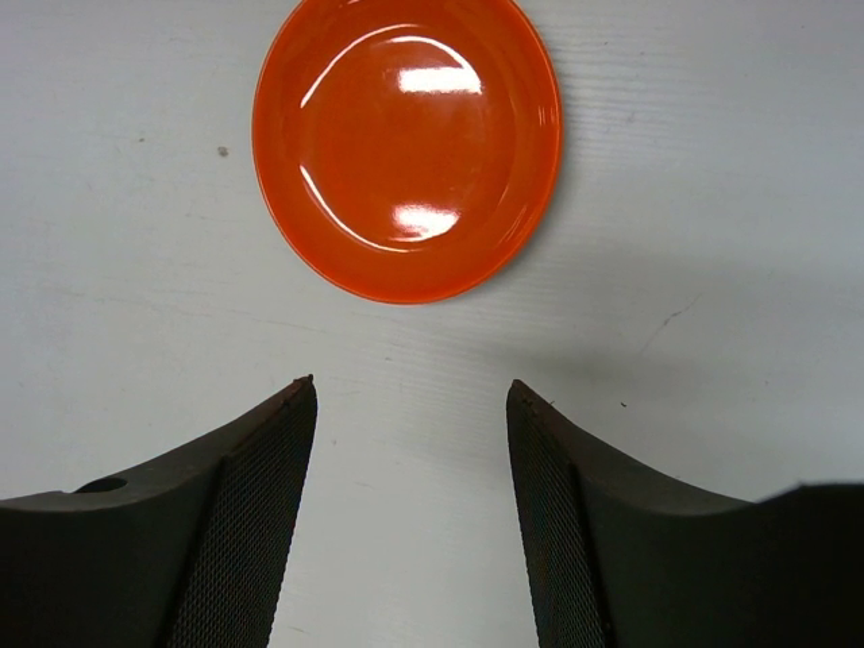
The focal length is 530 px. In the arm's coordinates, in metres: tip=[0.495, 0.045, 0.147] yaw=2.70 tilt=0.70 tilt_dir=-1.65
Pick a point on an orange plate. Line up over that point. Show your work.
Orange plate: pixel (407, 115)
Going straight down, the gripper lands at: (494, 305)
Offset right in the picture ≈ -0.044 m
Offset up in the picture ≈ 0.092 m
Picture right, in the arm's axes = (cos(yaw), sin(yaw)) = (cos(2.70), sin(2.70)) = (-0.904, 0.427)
Picture up, in the arm's axes = (-sin(yaw), cos(yaw)) = (-0.427, -0.904)
Move = offset right * picture right + offset up * picture up = -0.044 * (-0.904, 0.427) + 0.092 * (-0.427, -0.904) = (0.000, -0.102) m
New position = tip + move = (0.495, 0.045) + (0.000, -0.102) = (0.495, -0.057) m
Length of the move = sqrt(0.000^2 + (-0.102)^2) = 0.102 m
Lined up before the move (within 0.02 m)? 0.102 >= 0.02, so no
